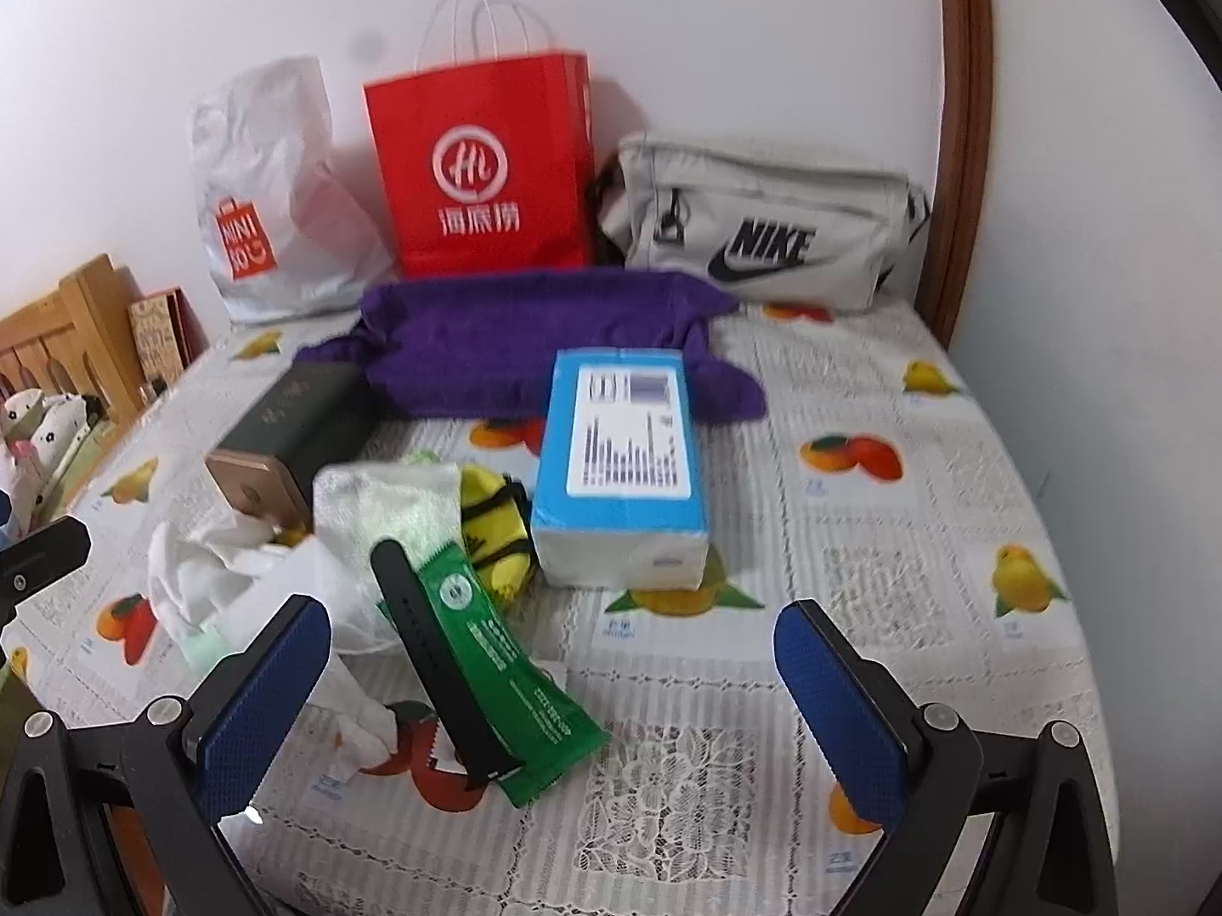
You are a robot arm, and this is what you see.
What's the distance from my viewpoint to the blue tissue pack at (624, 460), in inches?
Around 11.0 in.
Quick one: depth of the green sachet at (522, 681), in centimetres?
22.6 cm, roughly.
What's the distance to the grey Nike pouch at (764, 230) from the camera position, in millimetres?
About 472 mm.
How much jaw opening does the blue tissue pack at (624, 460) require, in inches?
Close to 3.4 in.
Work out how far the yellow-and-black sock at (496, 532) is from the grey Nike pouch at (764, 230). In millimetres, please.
The distance is about 410 mm.
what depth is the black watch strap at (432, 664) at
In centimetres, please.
About 23.1 cm.
